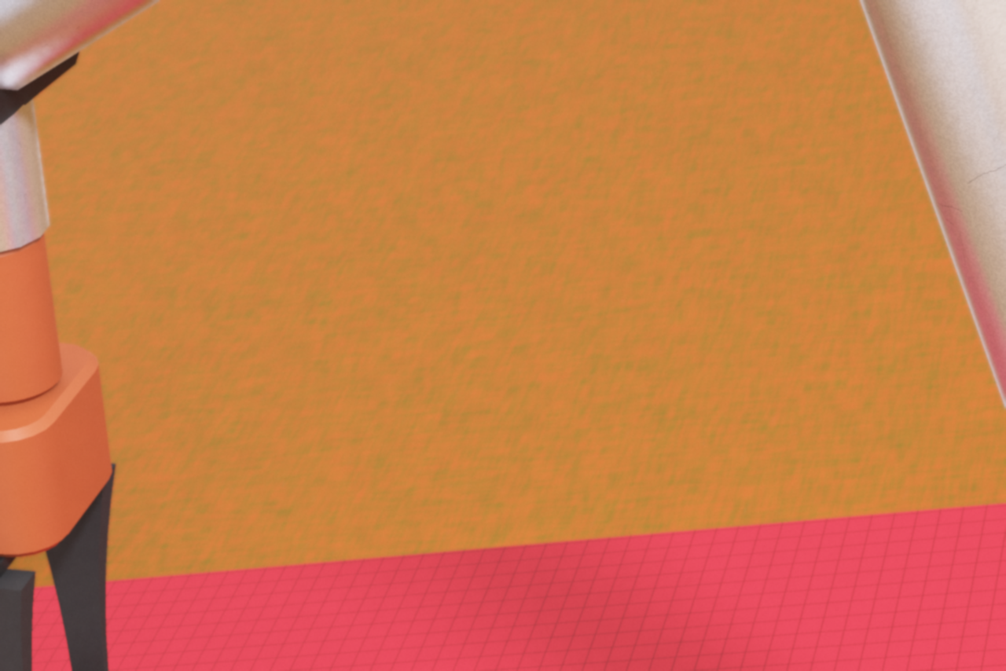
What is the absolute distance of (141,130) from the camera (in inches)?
158.39

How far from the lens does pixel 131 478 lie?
313.0 cm

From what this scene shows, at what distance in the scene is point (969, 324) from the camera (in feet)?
9.55

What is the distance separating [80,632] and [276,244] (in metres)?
2.44

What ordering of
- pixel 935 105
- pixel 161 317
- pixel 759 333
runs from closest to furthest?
pixel 935 105 < pixel 759 333 < pixel 161 317

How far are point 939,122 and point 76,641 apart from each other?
0.54 metres

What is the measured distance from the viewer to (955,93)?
719 millimetres

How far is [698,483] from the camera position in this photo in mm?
2791

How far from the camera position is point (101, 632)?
113.6 cm

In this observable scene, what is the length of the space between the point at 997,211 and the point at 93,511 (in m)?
0.49

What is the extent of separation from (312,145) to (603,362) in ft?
2.89

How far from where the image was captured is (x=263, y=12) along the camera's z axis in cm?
430.7

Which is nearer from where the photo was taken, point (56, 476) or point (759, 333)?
point (56, 476)

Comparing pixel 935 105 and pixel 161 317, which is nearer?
pixel 935 105

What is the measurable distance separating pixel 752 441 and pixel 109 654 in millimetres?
1506

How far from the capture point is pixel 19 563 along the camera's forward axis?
303.3cm

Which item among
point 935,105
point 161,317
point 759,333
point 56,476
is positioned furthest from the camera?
point 161,317

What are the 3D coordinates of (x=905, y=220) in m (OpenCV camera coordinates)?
(0.452, -0.130, 3.148)

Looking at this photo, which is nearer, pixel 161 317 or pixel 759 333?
pixel 759 333

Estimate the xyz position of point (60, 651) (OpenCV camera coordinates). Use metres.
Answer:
(-0.223, 0.160, 1.411)

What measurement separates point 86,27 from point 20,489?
0.19 m

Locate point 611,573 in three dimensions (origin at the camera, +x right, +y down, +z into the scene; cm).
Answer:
(5.2, 11.4, 133.4)

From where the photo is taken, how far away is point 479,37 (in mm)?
3973
